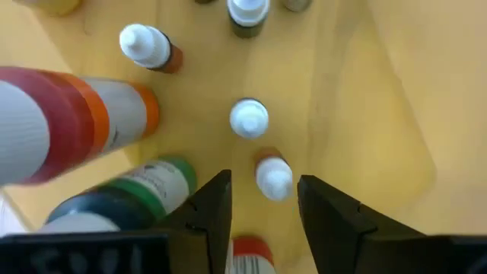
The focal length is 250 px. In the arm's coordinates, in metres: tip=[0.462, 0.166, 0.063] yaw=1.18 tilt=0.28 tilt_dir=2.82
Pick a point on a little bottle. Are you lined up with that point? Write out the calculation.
Little bottle: at (272, 170)
Going straight down, the gripper lands at: (268, 182)
Offset right in the image ~ 0.002 m
Offset up in the image ~ 0.005 m
Image right, in the arm's axes = (cos(yaw), sin(yaw)) = (cos(1.18), sin(1.18)) = (0.381, 0.925)
Image up, in the arm's axes = (-sin(yaw), cos(yaw)) = (-0.925, 0.381)
Move = offset right * image right + offset up * image up = 0.002 * (0.381, 0.925) + 0.005 * (-0.925, 0.381) = (-0.004, 0.004) m
Goal = tip + move = (0.462, 0.166) + (-0.004, 0.004) = (0.458, 0.170) m
Distance to move = sqrt((-0.004)**2 + 0.004**2) = 0.006 m
Lined up (within 0.02 m)? 0.006 < 0.02, so yes
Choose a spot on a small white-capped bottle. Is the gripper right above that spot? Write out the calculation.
Small white-capped bottle: at (148, 46)
Going straight down, the gripper lands at: (268, 182)
Offset right in the image ~ -0.050 m
Offset up in the image ~ 0.058 m
Image right, in the arm's axes = (cos(yaw), sin(yaw)) = (cos(1.18), sin(1.18)) = (0.381, 0.925)
Image up, in the arm's axes = (-sin(yaw), cos(yaw)) = (-0.925, 0.381)
Move = offset right * image right + offset up * image up = -0.050 * (0.381, 0.925) + 0.058 * (-0.925, 0.381) = (-0.073, -0.024) m
Goal = tip + move = (0.462, 0.166) + (-0.073, -0.024) = (0.389, 0.142) m
Distance to move = sqrt((-0.073)**2 + (-0.024)**2) = 0.077 m
Lined up (within 0.02 m)? 0.077 >= 0.02, so no
